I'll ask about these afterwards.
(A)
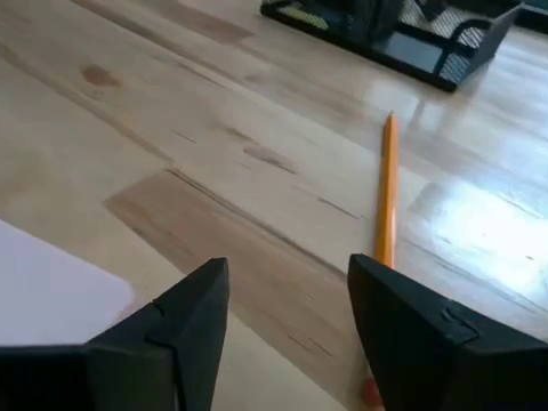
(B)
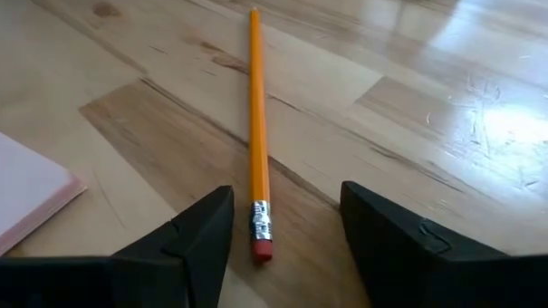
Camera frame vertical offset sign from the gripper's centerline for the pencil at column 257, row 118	up
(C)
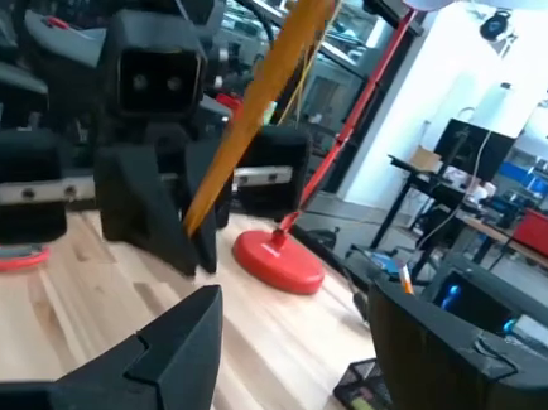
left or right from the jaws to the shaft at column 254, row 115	left
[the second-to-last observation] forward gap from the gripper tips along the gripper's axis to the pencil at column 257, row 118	2.6 cm
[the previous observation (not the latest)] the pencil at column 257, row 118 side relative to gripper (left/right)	left
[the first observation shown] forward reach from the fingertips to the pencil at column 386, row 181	8.5 cm
